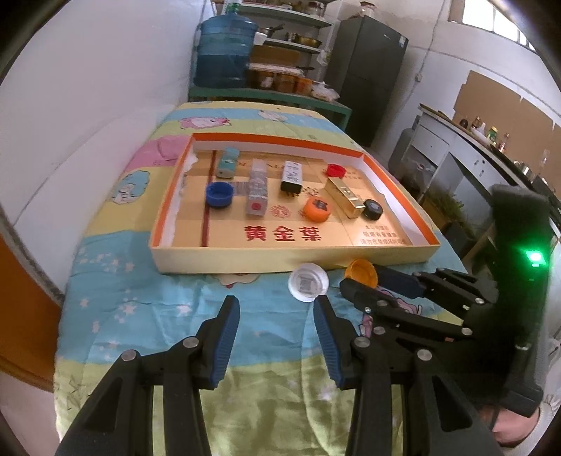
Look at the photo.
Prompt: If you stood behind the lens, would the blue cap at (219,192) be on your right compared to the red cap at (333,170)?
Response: No.

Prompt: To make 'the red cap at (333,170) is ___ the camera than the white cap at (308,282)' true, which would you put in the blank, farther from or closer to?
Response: Farther from.

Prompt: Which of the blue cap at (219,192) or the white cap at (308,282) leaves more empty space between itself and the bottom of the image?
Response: The blue cap.

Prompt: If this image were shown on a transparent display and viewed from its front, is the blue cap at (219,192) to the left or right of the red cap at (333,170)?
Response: Left.

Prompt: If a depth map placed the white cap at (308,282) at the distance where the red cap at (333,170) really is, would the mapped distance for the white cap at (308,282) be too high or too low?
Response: Too high.

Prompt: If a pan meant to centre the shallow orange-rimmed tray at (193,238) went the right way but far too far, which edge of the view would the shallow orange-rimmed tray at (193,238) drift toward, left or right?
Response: Right.

